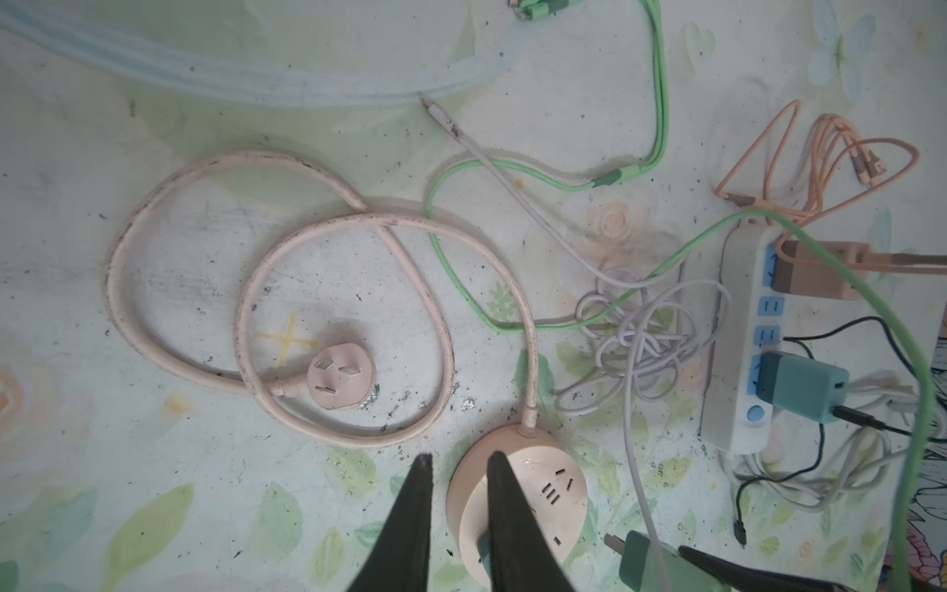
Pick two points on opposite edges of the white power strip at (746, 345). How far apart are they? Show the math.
Physical size ≈ 18.9 cm
Edges: (732, 453), (762, 224)
Apparent size = √((762 - 732)² + (453 - 224)²) = 231 px
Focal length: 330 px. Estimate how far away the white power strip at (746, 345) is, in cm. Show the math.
Depth = focal length · physical size / apparent size = 330 · 18.9 / 231 = 27.0 cm
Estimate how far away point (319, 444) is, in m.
0.210
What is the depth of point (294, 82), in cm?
18.7
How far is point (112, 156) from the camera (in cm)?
16.6
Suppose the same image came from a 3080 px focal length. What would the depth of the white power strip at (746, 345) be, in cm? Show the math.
Depth = focal length · physical size / apparent size = 3080 · 18.9 / 231 = 252.0 cm
